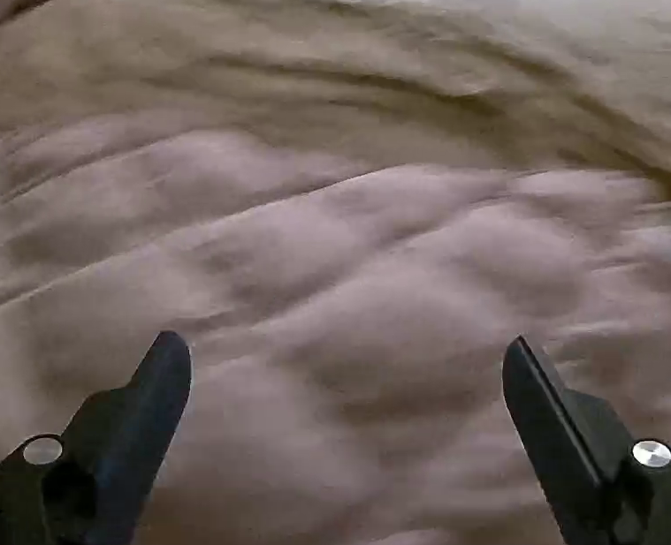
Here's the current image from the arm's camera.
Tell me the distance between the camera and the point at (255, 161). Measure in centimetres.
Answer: 40.0 cm
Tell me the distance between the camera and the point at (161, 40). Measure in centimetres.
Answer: 62.7 cm
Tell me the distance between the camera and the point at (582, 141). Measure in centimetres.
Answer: 40.9 cm
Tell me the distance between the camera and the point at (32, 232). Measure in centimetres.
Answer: 31.6 cm
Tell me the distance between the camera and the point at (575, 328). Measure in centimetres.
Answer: 24.8 cm
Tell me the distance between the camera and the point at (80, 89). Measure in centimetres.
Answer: 53.3 cm
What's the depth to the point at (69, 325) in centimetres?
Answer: 24.9 cm
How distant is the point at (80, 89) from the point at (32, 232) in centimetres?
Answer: 29.3 cm
